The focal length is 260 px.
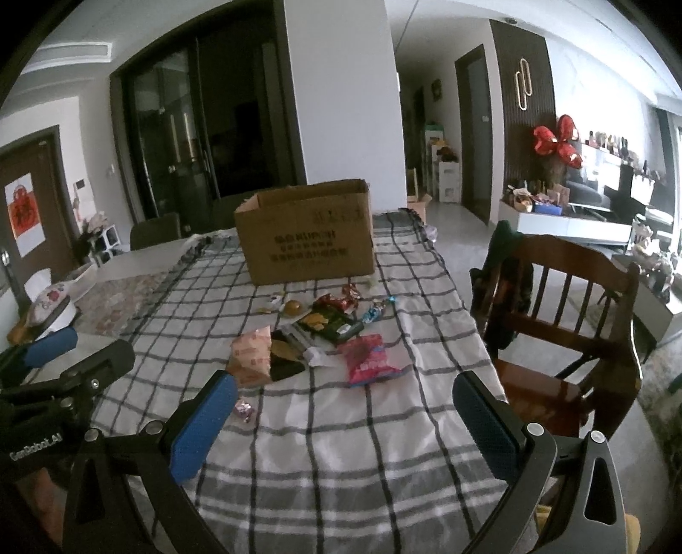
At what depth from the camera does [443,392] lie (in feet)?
0.843

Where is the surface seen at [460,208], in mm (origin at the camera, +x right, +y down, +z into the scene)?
(1569, -1167, 3220)

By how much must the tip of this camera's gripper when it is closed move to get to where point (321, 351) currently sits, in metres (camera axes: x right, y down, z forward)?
(-0.031, 0.036, 0.194)

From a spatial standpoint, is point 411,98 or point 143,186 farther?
point 411,98

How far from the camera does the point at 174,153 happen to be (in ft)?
4.842

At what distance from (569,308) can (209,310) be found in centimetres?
197.0

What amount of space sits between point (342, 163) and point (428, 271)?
4.035 feet

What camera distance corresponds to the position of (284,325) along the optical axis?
365 mm

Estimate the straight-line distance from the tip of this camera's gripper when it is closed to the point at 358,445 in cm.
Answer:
14.0

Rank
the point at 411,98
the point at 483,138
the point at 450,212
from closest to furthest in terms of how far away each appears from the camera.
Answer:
the point at 483,138, the point at 450,212, the point at 411,98

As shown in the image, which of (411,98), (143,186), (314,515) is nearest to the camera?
(314,515)

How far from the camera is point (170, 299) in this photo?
498 mm

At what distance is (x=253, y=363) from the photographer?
29.1 cm

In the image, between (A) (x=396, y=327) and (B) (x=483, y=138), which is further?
(B) (x=483, y=138)

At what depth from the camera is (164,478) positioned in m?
0.043

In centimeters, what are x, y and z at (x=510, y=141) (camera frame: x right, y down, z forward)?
(156.1, -144.0, 181.9)

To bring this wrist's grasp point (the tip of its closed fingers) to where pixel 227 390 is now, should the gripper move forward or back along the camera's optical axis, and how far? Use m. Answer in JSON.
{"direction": "back", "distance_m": 0.033}

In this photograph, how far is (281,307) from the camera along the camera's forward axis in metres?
0.417

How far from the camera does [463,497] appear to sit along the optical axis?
15.6 cm

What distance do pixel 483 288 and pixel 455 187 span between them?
341.9cm

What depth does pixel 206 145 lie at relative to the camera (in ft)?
4.760

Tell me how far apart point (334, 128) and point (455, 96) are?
8.880 feet

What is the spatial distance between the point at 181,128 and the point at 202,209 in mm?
681

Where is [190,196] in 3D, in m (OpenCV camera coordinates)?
(-1.194, -0.753, 1.680)

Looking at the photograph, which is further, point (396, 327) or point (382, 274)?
point (382, 274)

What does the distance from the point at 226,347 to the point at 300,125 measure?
1433 millimetres

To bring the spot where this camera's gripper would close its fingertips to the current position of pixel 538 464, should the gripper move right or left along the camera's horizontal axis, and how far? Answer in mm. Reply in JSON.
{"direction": "right", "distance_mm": 52}
